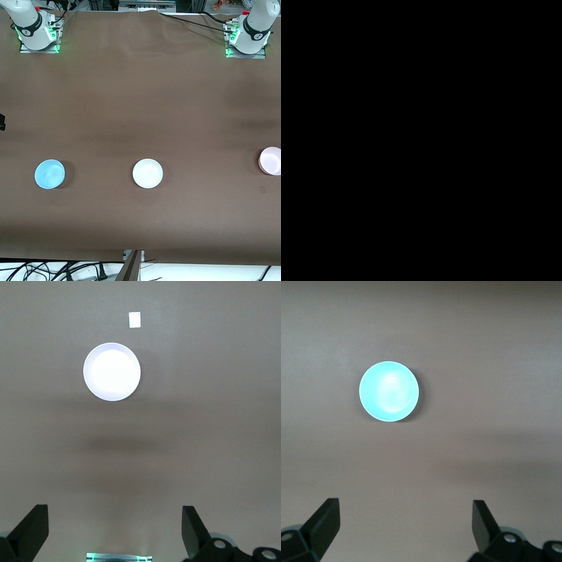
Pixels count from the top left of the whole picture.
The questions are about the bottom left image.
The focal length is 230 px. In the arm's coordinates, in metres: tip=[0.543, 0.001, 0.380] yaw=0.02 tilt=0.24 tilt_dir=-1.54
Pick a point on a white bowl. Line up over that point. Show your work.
White bowl: pixel (112, 371)
Going straight down, the gripper lands at: (125, 397)
Gap right in the image ≈ -0.028 m
Gap up in the image ≈ 0.062 m
Image right, in the arm's axes = (cos(yaw), sin(yaw)) = (cos(0.02), sin(0.02)) = (1.000, 0.020)
Image up, in the arm's axes = (-sin(yaw), cos(yaw)) = (-0.020, 1.000)
Move = gap right · image right + gap up · image up = -0.028 · (1.000, 0.020) + 0.062 · (-0.020, 1.000) = (-0.029, 0.061) m
Target = tip + move = (0.543, 0.001) + (-0.029, 0.061) = (0.514, 0.062) m
Distance to move = √((-0.029)² + 0.061²) = 0.068 m
Already lined up (within 0.02 m)? 0.068 ≥ 0.02, so no
